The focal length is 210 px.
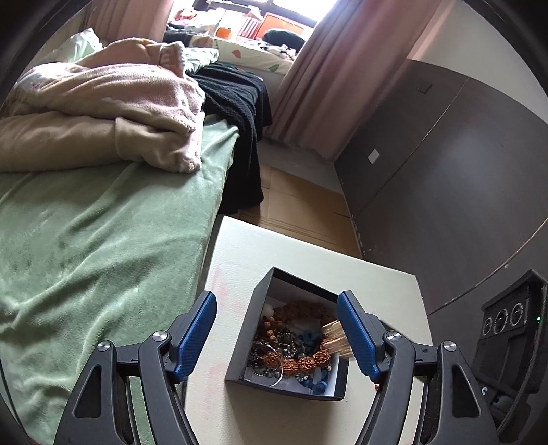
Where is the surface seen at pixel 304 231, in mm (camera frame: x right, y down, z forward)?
(146, -32, 1048)

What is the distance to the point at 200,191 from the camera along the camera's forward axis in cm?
32.5

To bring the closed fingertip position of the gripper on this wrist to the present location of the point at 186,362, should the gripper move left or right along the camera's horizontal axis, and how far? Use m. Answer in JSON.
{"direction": "left", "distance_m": 0.035}

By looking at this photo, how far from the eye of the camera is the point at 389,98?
1102mm

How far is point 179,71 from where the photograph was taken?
0.348m

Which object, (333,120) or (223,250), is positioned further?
(333,120)

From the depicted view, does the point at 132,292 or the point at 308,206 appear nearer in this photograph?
the point at 132,292

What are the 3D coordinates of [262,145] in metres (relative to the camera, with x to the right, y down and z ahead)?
(-0.093, -0.664, 1.415)

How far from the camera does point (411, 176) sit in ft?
2.862

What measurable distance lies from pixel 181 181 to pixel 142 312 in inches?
8.49

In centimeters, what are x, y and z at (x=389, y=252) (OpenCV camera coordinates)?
(55.8, 6.8, 92.2)

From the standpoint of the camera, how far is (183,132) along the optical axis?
0.311m

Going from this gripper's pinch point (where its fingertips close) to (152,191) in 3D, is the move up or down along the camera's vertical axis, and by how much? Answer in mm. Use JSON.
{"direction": "up", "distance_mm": 105}

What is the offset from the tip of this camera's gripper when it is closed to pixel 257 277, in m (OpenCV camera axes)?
(-0.022, 0.014, 0.133)

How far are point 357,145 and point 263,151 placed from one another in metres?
0.718

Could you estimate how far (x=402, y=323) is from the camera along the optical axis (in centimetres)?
31.6

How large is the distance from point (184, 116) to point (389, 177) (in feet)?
3.585

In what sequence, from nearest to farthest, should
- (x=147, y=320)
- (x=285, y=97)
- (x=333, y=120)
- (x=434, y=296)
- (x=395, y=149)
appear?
1. (x=147, y=320)
2. (x=434, y=296)
3. (x=395, y=149)
4. (x=285, y=97)
5. (x=333, y=120)

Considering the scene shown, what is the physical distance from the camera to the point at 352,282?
1.076 ft

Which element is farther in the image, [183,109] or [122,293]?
[183,109]

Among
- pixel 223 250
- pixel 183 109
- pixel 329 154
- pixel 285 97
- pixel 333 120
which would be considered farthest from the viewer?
pixel 329 154

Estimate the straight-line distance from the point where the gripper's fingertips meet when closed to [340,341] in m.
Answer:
0.115

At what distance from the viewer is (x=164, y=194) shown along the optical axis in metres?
0.281

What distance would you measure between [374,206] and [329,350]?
1101mm

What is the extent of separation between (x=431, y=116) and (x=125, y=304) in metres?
1.350

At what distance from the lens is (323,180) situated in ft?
4.773

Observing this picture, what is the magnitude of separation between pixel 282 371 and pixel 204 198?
271 millimetres
